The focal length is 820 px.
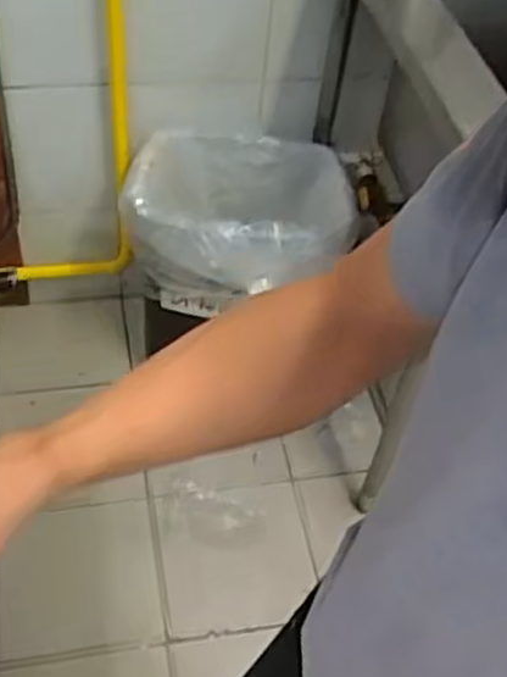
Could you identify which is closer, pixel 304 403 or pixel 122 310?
pixel 304 403

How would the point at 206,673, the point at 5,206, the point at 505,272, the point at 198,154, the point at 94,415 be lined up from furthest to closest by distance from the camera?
the point at 5,206 > the point at 198,154 > the point at 206,673 > the point at 94,415 > the point at 505,272

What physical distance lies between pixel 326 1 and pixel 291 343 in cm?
123.0

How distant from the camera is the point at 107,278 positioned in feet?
6.182

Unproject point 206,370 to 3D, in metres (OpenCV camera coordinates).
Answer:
(-0.028, 0.019, 0.482)

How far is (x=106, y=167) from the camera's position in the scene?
1.780 m

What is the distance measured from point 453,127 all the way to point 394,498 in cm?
120.3

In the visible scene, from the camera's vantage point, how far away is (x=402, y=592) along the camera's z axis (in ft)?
1.330

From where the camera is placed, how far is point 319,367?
0.496 meters

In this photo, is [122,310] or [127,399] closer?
[127,399]

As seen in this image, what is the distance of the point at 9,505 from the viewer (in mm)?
453

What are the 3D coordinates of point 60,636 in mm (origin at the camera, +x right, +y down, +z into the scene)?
(-338, 520, 1410)

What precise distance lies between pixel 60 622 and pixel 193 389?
108.6 cm

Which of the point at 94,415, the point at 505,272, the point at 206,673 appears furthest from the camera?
the point at 206,673

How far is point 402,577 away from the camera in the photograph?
40.8 centimetres

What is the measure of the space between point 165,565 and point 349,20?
1.098m

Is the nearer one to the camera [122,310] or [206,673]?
[206,673]

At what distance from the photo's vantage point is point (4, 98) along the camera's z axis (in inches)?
61.16

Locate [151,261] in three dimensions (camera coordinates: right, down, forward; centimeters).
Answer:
(-19.7, -14.8, 158.4)

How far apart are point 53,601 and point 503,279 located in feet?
4.157

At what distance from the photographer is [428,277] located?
394 mm

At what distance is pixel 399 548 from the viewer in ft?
1.365

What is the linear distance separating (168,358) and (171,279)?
1.098 metres
